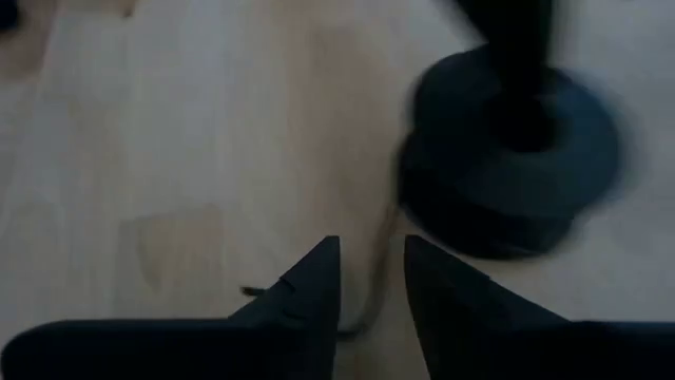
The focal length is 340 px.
Across and up/down, how far is the coil @ 506,158 from where the TCP is pointing? Round it.
right by 4 centimetres, up by 3 centimetres

